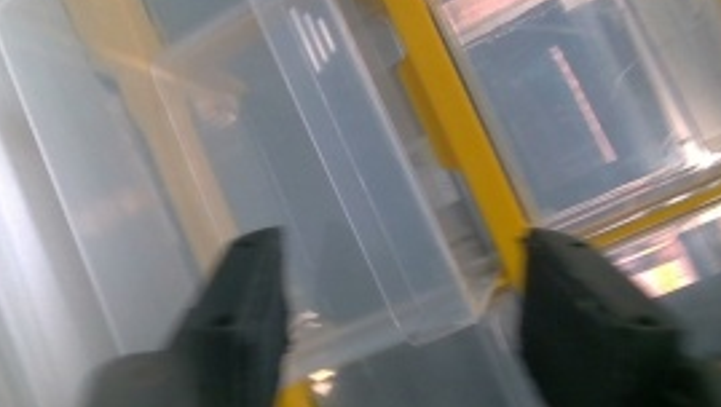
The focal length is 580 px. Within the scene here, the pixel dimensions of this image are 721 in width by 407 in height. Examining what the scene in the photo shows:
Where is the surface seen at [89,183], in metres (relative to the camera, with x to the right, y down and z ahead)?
(-0.062, -0.005, 0.132)

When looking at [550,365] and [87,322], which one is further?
[87,322]

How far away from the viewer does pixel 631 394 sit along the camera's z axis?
6.9cm

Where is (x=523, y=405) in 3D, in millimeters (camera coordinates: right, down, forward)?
(52, 64, 181)

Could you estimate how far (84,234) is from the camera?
132mm

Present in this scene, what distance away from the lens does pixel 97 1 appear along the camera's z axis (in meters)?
0.134

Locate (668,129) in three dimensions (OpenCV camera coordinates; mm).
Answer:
(95, -23, 182)

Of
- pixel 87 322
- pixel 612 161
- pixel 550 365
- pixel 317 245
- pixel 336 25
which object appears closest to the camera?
pixel 550 365

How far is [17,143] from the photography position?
16.7 cm

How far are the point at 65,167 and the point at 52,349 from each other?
0.048m

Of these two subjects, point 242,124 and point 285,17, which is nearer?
point 285,17

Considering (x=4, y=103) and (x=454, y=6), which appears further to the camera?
(x=454, y=6)

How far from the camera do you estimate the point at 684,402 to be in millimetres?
65

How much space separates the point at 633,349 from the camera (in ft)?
0.224

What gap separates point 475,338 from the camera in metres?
0.190

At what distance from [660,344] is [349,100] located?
0.065m

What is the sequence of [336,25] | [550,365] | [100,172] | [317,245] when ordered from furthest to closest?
[317,245]
[100,172]
[336,25]
[550,365]

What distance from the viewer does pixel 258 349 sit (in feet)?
0.243

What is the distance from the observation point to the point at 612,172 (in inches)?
7.29

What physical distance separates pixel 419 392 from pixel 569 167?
9.1cm

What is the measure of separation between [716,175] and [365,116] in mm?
127

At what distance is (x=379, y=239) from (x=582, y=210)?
0.347 feet

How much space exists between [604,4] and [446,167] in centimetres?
7.1
